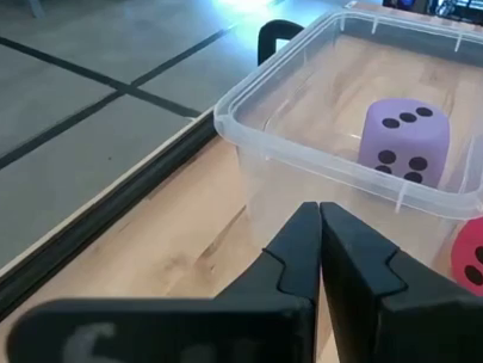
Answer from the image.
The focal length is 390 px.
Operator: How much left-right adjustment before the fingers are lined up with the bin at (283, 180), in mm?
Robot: 13 mm left
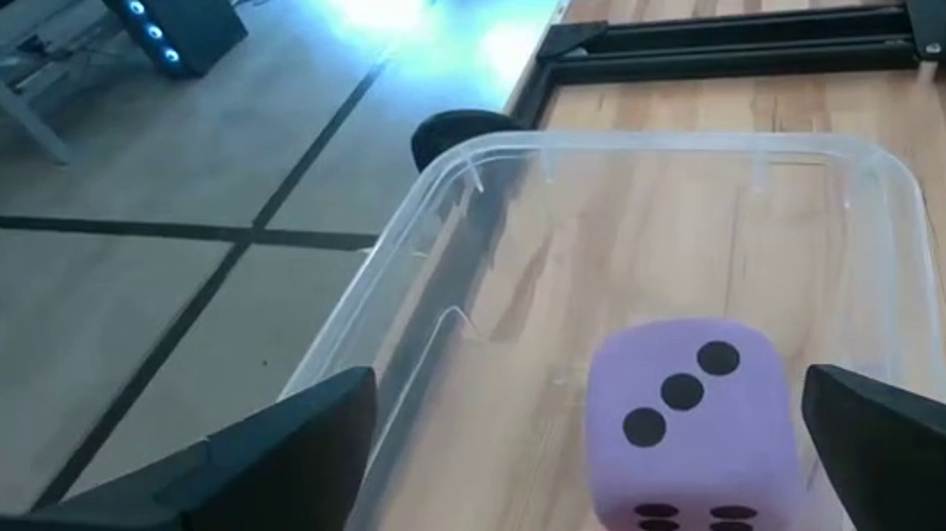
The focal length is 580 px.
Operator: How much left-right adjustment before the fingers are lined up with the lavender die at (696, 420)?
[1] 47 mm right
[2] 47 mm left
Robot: [1]
